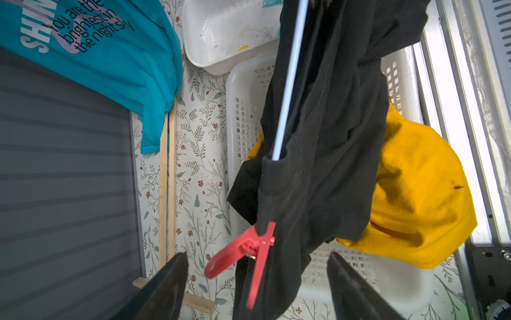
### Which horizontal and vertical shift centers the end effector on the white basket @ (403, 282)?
18.7cm right, 14.4cm down.

